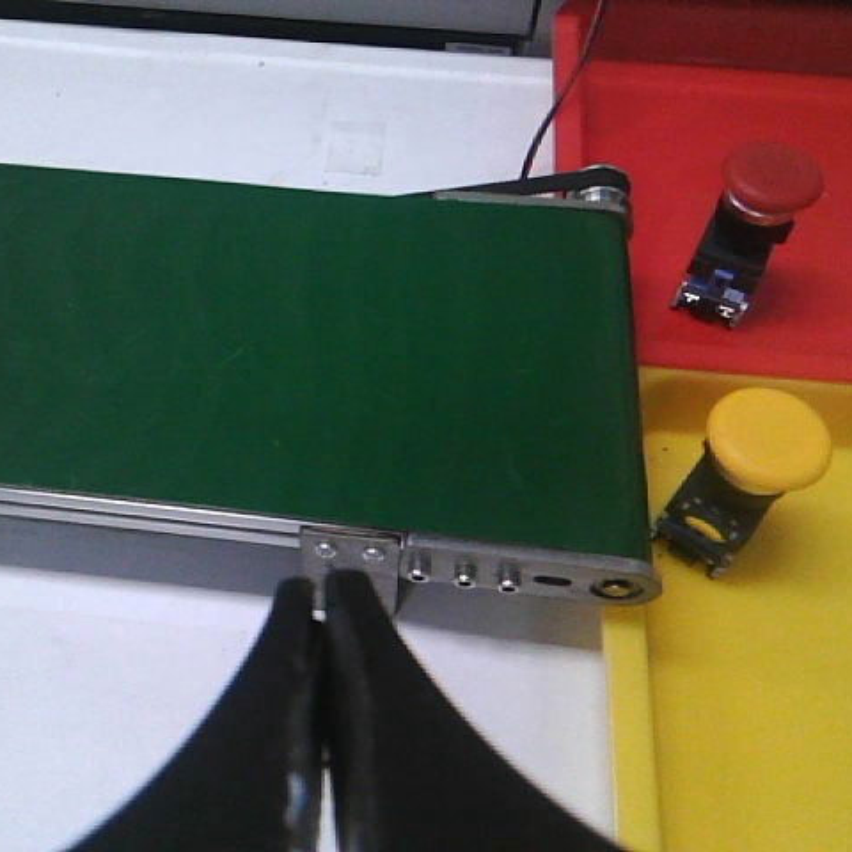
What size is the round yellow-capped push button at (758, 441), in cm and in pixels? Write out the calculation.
Physical size: about 3.7 cm
Edges: (709, 441), (829, 441)
Size in the image = 829 - 709 = 120 px
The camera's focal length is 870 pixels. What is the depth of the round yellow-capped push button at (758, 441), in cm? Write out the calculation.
Distance from the camera = focal length * physical size / size in the image = 870 * 3.7 / 120 = 26.8 cm
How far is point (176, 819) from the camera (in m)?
0.07
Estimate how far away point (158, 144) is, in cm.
48.4
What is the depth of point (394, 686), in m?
0.09
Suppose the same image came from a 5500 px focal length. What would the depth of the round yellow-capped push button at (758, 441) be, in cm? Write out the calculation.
Distance from the camera = focal length * physical size / size in the image = 5500 * 3.7 / 120 = 169.6 cm
